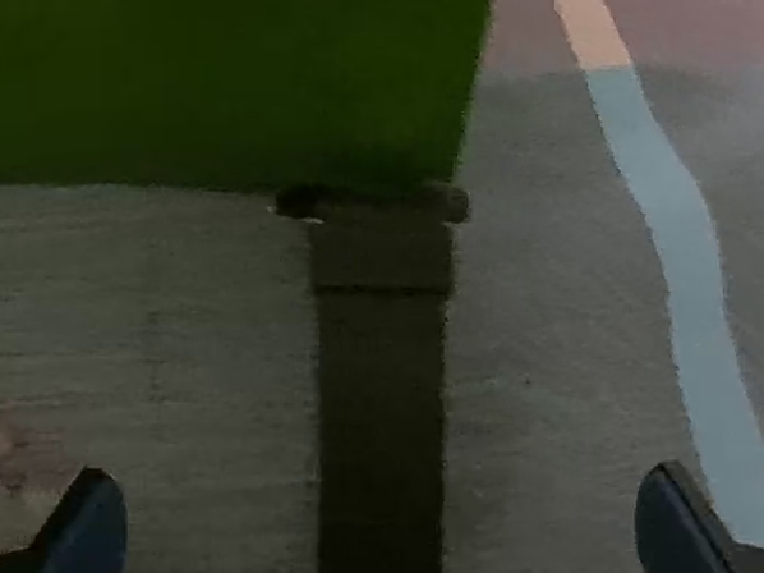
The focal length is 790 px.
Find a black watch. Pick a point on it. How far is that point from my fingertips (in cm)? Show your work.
Where the fingertips would meet: pixel (389, 490), depth ≈ 12.9 cm
Black watch: pixel (382, 449), depth ≈ 12.0 cm
Ahead = object depth - fingertip depth = 12.0 - 12.9 = -0.9 cm
Right of the fingertips ≈ -0.1 cm
Down from the fingertips ≈ -0.9 cm
Total distance = sqrt(ahead^2 + right^2 + down^2) = sqrt((-0.9)^2 + (-0.1)^2 + (-0.9)^2) = 1.3 cm
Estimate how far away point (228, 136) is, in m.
0.146
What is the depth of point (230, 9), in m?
0.118
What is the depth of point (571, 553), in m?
0.128
